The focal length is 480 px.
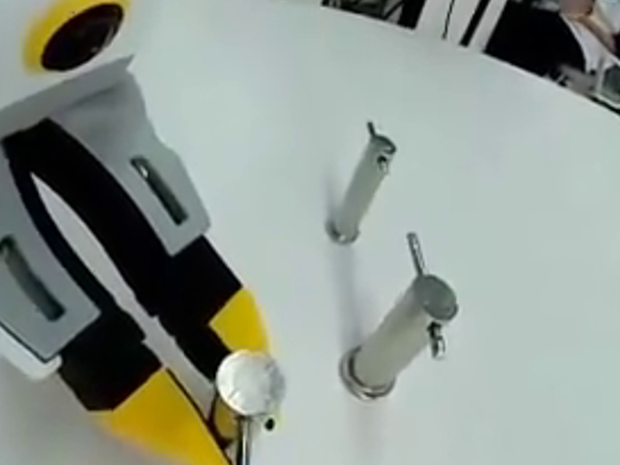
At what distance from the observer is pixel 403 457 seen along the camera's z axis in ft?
0.62

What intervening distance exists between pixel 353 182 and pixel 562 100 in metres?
0.48

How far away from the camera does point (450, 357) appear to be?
0.761 ft

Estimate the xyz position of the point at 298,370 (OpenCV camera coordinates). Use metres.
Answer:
(-0.004, 0.059, 0.202)

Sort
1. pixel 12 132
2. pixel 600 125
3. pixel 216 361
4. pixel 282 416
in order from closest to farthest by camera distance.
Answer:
pixel 12 132, pixel 216 361, pixel 282 416, pixel 600 125

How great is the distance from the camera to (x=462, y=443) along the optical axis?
201 millimetres

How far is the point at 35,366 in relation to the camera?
106mm

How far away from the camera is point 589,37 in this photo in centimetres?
197.3

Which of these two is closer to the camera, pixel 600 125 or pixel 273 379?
pixel 273 379

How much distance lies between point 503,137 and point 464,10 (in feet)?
5.81

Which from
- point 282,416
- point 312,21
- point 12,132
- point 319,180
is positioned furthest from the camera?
point 312,21

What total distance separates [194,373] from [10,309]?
0.10m

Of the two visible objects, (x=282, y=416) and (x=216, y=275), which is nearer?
(x=216, y=275)

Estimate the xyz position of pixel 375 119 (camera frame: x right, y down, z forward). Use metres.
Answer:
(0.052, -0.086, 0.360)

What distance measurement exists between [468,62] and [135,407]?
0.53 metres

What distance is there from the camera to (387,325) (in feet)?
0.59

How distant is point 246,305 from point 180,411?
0.04 metres

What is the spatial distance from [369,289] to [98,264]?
5.26 inches

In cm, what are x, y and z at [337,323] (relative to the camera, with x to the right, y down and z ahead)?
(1.3, 4.2, 22.5)

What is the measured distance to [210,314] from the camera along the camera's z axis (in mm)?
146

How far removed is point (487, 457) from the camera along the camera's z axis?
20.0 centimetres

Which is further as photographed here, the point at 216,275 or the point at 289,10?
the point at 289,10

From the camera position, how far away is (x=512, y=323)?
26.2 cm
